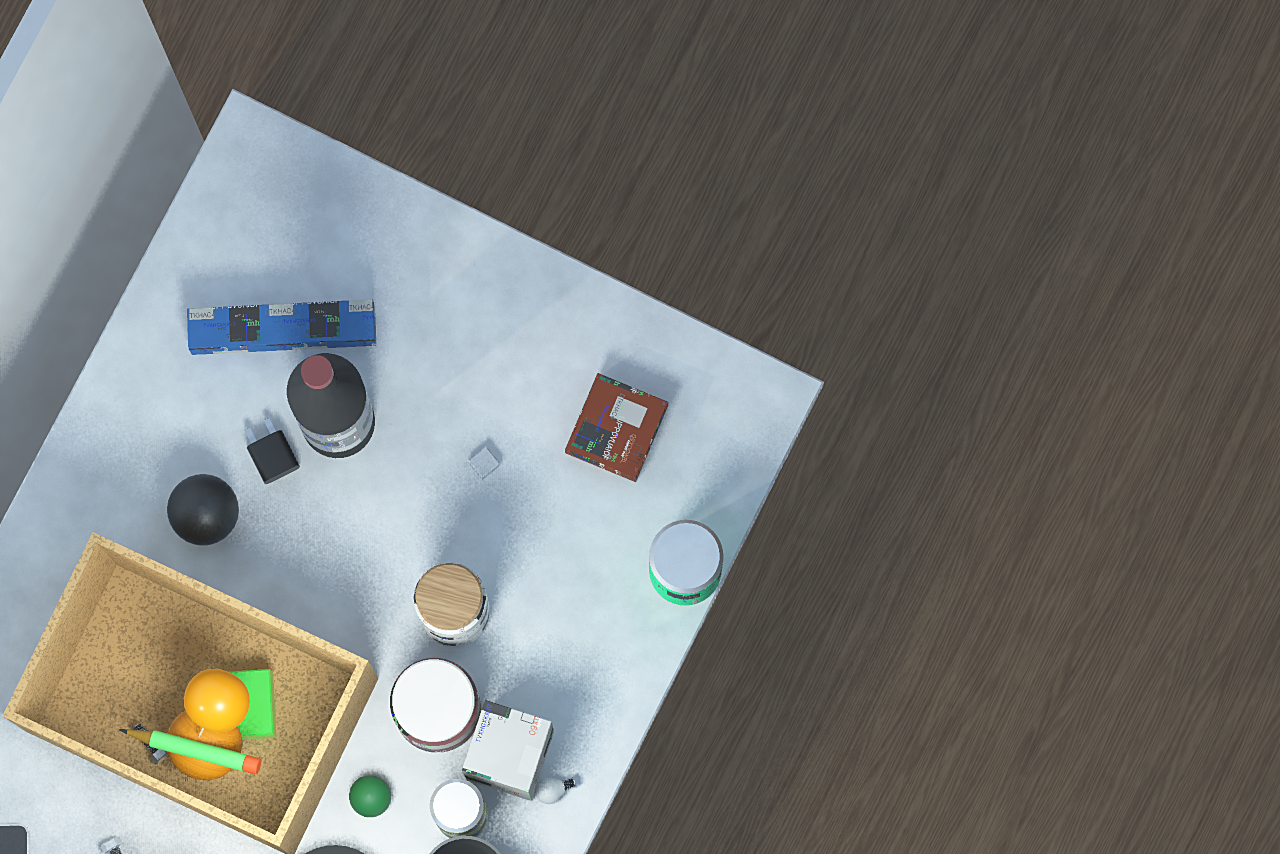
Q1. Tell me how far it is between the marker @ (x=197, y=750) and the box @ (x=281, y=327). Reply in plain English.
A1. My estimate is 0.45 meters.

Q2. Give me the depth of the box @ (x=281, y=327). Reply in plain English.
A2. About 4.41 meters.

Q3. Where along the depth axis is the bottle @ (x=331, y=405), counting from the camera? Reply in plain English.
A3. It's roughly 4.21 meters from the lens.

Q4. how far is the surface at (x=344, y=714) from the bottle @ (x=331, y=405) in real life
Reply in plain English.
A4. Around 0.30 meters, point to point.

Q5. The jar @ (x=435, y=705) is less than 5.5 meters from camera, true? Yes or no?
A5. yes

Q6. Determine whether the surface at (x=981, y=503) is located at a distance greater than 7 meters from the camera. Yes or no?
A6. no

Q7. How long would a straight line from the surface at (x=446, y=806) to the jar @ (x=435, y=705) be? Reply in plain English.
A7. My estimate is 0.11 meters.

